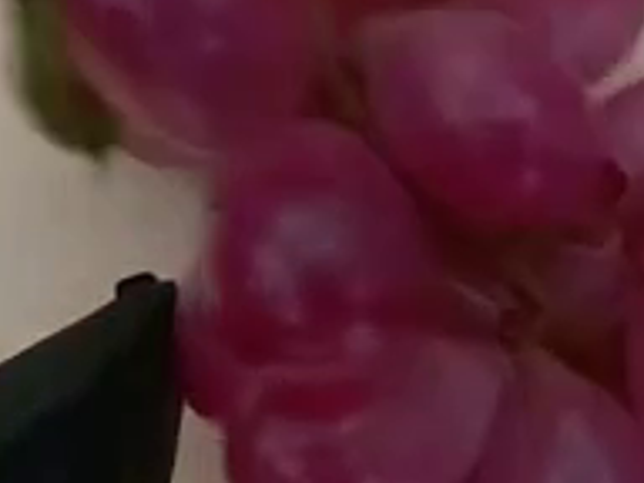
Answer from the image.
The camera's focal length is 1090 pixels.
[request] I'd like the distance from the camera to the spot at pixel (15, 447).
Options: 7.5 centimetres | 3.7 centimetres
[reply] 7.5 centimetres
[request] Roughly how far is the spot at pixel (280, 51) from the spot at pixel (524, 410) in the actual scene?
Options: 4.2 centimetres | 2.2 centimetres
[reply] 4.2 centimetres
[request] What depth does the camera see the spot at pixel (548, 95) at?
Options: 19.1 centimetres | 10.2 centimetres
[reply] 10.2 centimetres
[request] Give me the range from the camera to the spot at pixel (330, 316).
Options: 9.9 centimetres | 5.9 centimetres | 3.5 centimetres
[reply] 9.9 centimetres
